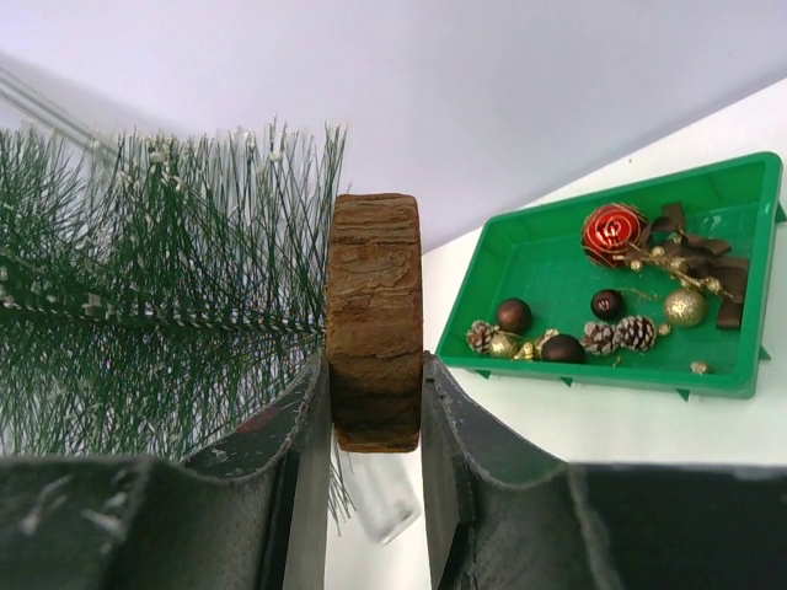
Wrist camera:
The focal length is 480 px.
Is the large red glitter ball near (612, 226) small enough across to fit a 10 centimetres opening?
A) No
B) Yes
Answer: B) Yes
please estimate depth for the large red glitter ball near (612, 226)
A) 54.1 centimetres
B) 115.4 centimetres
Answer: A) 54.1 centimetres
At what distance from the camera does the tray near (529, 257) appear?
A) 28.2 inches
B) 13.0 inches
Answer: A) 28.2 inches
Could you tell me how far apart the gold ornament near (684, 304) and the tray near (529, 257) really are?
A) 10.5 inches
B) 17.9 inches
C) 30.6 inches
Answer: A) 10.5 inches
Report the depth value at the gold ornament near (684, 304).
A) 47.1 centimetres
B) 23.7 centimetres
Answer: A) 47.1 centimetres
